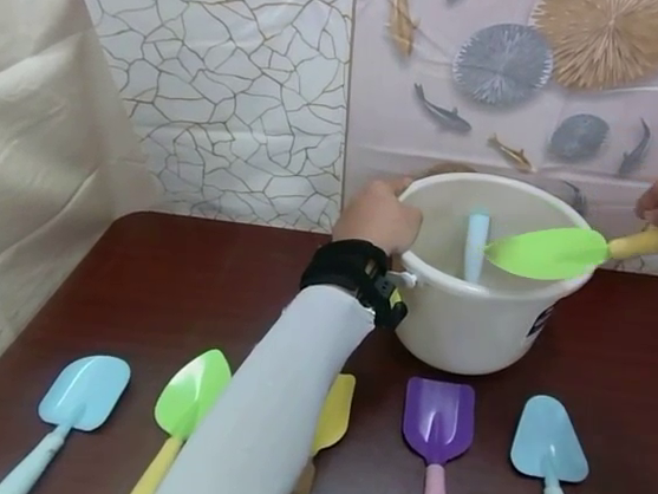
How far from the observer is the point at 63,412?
0.584m

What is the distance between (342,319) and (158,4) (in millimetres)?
401

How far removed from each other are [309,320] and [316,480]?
211mm

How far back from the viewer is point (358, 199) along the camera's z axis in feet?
1.846

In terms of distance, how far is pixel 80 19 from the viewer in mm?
614

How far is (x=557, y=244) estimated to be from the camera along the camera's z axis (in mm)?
473

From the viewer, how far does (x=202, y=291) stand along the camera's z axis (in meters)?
0.740

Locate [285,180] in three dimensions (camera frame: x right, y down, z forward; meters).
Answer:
(-0.058, -0.101, 0.771)

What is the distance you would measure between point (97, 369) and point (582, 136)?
58.6 centimetres

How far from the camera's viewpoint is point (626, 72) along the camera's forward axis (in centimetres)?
54.7

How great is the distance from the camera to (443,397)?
1.986ft

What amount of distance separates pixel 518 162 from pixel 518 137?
0.131 feet

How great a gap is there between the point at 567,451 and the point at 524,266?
23.3 centimetres

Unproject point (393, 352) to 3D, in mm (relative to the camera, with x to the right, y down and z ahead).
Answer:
(72, 129, 637)

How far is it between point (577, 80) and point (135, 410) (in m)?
0.581

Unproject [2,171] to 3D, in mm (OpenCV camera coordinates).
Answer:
(-315, -81, 568)

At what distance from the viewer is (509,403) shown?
23.66 inches

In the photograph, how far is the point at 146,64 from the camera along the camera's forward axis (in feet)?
2.073
